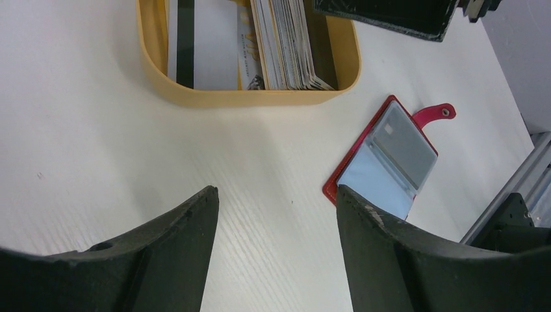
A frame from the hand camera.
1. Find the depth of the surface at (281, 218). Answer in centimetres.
25.2cm
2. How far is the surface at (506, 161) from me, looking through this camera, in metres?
0.444m
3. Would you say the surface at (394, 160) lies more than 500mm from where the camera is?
no
